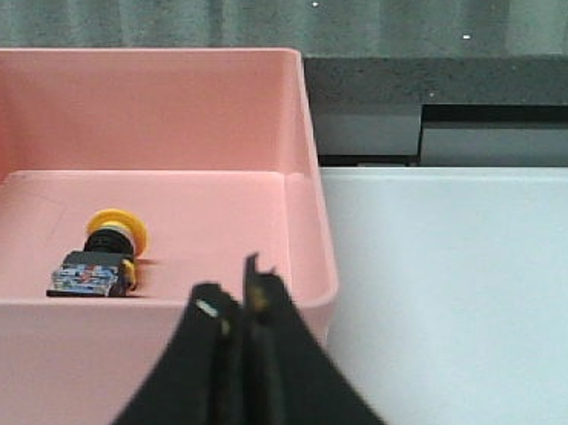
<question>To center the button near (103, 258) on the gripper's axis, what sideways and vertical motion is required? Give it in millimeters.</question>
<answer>In the gripper's own frame, pointing the fingers straight at the button near (103, 258) calls for a shift of 74 mm left and 147 mm down.</answer>
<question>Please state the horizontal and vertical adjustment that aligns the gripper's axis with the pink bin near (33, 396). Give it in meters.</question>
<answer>The sideways and vertical offset from the gripper's axis to the pink bin near (33, 396) is 0.081 m left and 0.134 m down.</answer>
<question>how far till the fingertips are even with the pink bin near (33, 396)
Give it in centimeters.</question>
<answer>The forward distance from the fingertips along the gripper's pointing direction to the pink bin near (33, 396) is 14.7 cm.</answer>
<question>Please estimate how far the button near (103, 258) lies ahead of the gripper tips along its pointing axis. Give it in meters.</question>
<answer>Projected onto the approach axis, the distance from the fingertips to the button near (103, 258) comes to 0.277 m.</answer>
